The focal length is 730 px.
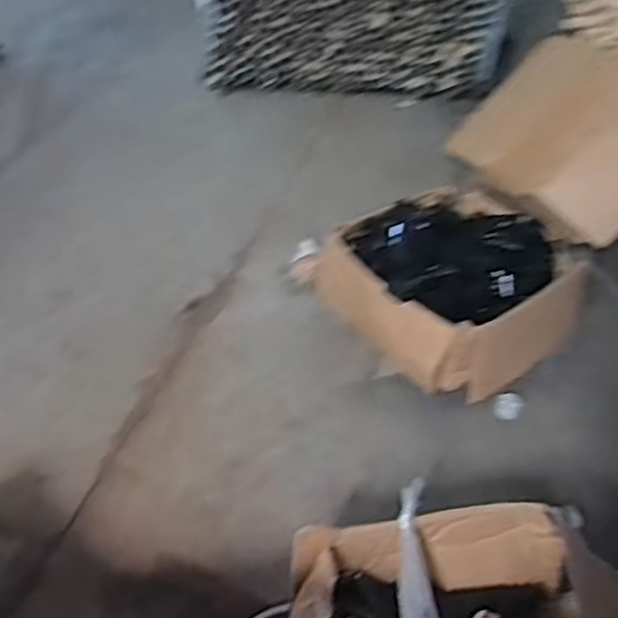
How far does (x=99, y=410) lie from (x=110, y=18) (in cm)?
150.0

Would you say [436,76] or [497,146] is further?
[436,76]

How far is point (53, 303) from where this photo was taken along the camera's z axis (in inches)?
50.95

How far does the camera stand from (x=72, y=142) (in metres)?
1.695

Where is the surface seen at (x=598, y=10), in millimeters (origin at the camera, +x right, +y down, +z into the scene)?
(631, -664, 1827)

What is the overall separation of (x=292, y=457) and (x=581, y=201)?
2.245 ft

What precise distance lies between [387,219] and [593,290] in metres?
0.377

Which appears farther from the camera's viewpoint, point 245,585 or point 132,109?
point 132,109

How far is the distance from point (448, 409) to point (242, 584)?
0.452m

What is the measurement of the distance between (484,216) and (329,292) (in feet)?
1.116

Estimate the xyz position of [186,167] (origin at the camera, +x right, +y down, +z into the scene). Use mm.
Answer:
(-279, -318, 1639)

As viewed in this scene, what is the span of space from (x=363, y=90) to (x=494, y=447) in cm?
108.6

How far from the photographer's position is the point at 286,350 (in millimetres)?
1247

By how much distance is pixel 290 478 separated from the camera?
1016 mm

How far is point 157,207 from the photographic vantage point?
5.053 feet

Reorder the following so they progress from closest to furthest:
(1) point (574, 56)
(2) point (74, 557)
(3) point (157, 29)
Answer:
(2) point (74, 557)
(1) point (574, 56)
(3) point (157, 29)

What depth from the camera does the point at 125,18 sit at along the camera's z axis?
6.952 ft

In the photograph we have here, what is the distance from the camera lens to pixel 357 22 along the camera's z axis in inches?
70.61

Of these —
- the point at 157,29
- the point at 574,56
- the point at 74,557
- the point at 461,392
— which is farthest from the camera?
the point at 157,29

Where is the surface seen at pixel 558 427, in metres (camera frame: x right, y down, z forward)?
(0.360, 0.178, 1.144)

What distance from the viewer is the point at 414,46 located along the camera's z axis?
183.6 cm

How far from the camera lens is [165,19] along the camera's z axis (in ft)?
6.881

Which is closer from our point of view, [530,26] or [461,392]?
[461,392]
